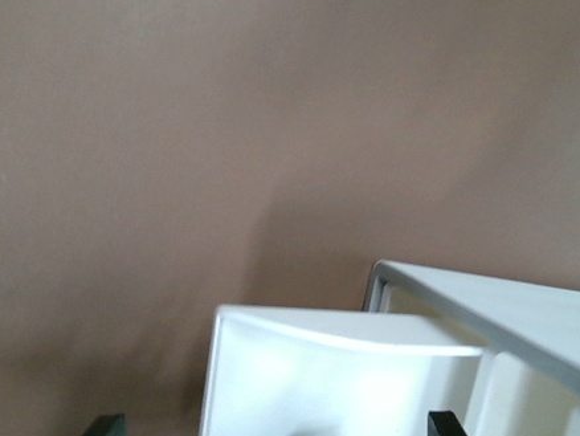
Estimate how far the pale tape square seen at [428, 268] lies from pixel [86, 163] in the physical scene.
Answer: I don't see any pale tape square in this image.
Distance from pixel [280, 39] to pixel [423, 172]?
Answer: Approximately 15.1 cm.
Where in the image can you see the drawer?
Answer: [321, 379]
